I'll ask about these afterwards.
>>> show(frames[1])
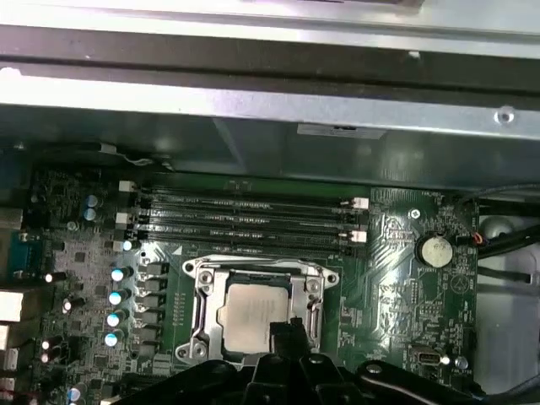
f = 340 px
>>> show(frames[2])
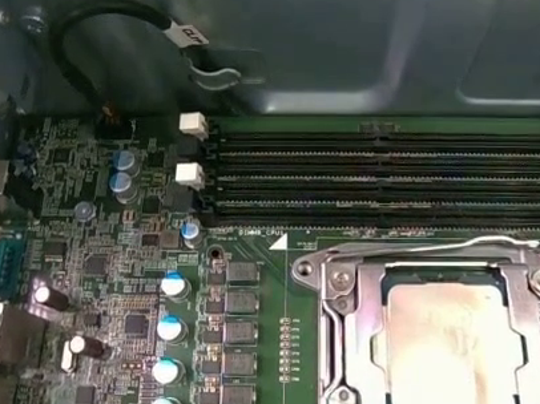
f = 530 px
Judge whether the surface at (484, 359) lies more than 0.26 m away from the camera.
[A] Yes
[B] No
[B] No
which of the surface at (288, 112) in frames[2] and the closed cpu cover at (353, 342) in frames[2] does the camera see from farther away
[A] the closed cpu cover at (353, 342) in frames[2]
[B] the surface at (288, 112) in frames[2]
[B] the surface at (288, 112) in frames[2]
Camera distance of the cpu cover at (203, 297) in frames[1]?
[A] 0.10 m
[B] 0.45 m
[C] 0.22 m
[C] 0.22 m
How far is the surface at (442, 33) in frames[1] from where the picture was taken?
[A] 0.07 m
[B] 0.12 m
[B] 0.12 m
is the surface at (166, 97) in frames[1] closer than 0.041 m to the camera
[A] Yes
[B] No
[B] No
